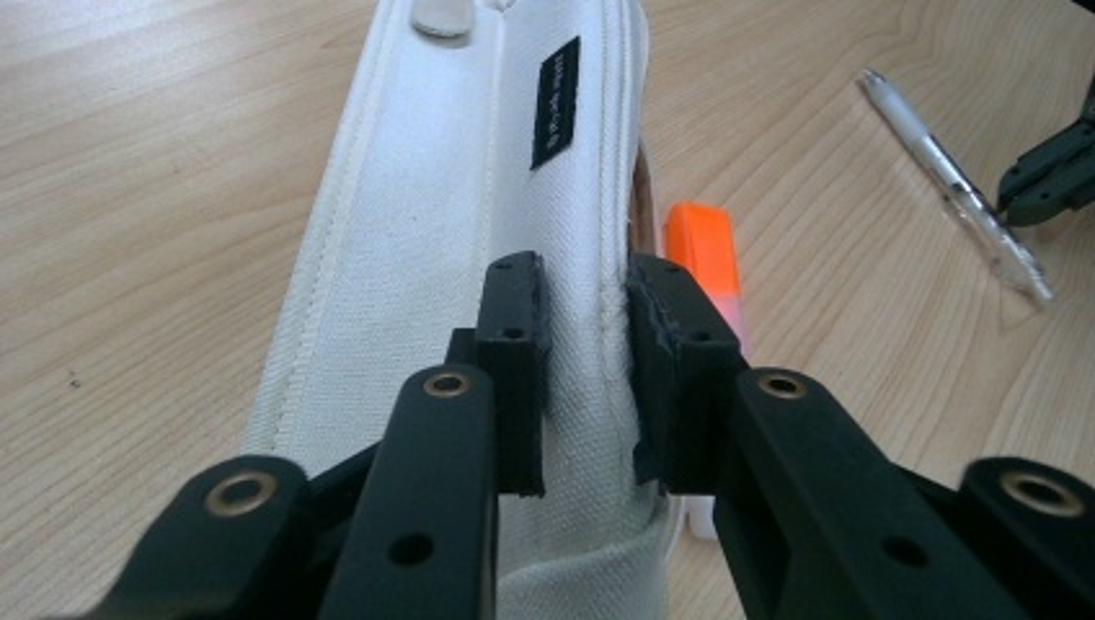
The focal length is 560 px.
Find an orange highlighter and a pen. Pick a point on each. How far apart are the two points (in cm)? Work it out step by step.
Orange highlighter: at (698, 223), depth ≈ 21.2 cm
Pen: at (1013, 262), depth ≈ 25.2 cm
Gap in the image plane ≈ 15.4 cm
Depth gap = 25.2 - 21.2 = 4.0 cm
Straight-line distance = √(gap in the image plane² + depth gap²) = √(15.4² + 4.0²) = 15.9 cm
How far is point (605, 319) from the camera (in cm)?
10.5
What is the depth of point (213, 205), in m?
0.189
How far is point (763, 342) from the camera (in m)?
0.206
